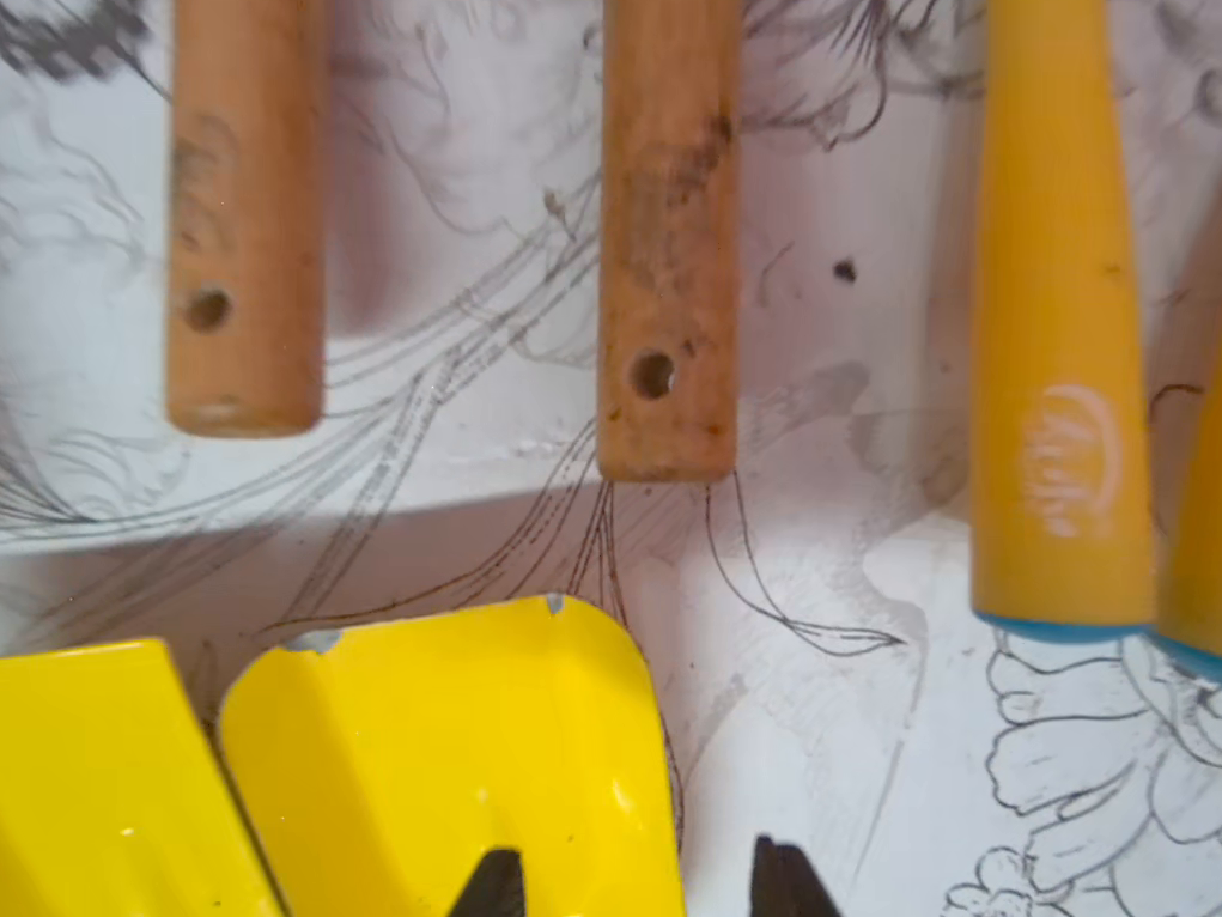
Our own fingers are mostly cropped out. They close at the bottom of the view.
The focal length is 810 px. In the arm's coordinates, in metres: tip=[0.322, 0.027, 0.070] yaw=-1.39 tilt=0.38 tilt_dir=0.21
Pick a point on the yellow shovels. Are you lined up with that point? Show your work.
Yellow shovels: pixel (457, 789)
Where the gripper would land: (648, 747)
Error right in the image ≈ -0.034 m
Error up in the image ≈ -0.013 m
Image right, in the arm's axes = (cos(yaw), sin(yaw)) = (cos(-1.39), sin(-1.39)) = (0.180, -0.984)
Image up, in the arm's axes = (-sin(yaw), cos(yaw)) = (0.984, 0.180)
Move = error right * image right + error up * image up = -0.034 * (0.180, -0.984) + (-0.013) * (0.984, 0.180) = (-0.019, 0.031) m
New position = tip + move = (0.322, 0.027) + (-0.019, 0.031) = (0.303, 0.058) m
Distance to move = sqrt((-0.019)^2 + 0.031^2) = 0.036 m
Lined up (within 0.02 m)? 0.036 >= 0.02, so no
